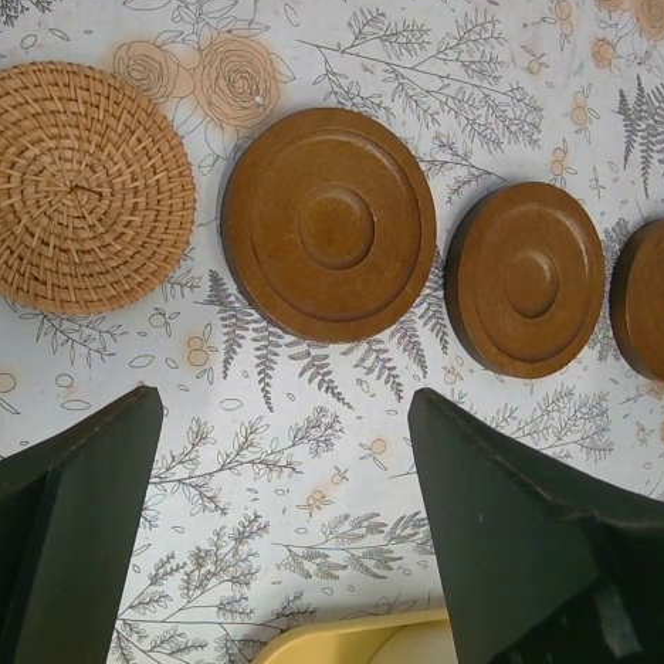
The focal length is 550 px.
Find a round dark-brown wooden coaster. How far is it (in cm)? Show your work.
Location: (329, 213)
Opposite edges: (328, 109), (328, 341)
Apparent size = 341 - 109 = 232 px
Actual size ≈ 10.6 cm
Depth = focal length · actual size / apparent size = 550 · 10.6 / 232 = 25.1 cm
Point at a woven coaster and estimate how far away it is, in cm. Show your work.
Location: (64, 189)
Opposite edges: (64, 63), (64, 314)
Apparent size = 314 - 63 = 251 px
Actual size ≈ 9.8 cm
Depth = focal length · actual size / apparent size = 550 · 9.8 / 251 = 21.5 cm
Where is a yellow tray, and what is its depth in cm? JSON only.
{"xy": [355, 642], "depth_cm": 28.2}
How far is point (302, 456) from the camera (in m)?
0.268
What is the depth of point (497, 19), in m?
0.300
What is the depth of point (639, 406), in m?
0.361
